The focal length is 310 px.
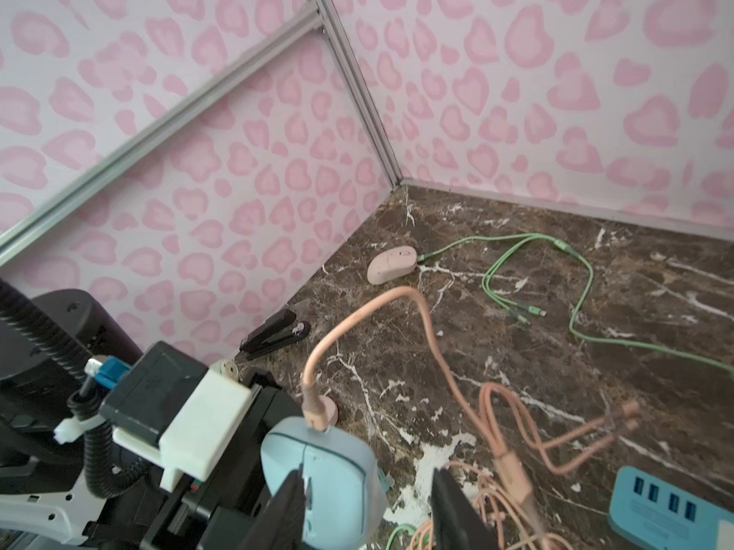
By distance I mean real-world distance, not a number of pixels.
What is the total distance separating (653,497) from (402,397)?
268mm

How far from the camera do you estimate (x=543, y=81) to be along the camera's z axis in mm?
454

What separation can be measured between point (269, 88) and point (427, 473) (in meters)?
0.70

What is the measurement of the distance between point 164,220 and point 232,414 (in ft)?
2.02

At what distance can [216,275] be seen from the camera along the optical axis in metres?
0.70

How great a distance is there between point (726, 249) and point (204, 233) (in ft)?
2.74

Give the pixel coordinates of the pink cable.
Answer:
(360, 312)

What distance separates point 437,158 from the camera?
0.72 m

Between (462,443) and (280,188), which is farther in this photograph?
(280,188)

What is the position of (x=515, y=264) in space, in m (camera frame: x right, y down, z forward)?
(0.242, -0.016, 0.504)

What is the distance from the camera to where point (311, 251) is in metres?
0.82

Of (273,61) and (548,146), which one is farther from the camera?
(273,61)

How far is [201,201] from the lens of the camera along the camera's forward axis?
0.63 meters

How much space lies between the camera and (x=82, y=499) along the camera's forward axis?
1.141 feet

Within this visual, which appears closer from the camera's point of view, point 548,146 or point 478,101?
point 548,146

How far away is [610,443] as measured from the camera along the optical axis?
0.32 meters

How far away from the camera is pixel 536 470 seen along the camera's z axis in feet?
1.08

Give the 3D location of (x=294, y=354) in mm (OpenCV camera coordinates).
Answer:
(-142, 147, 604)
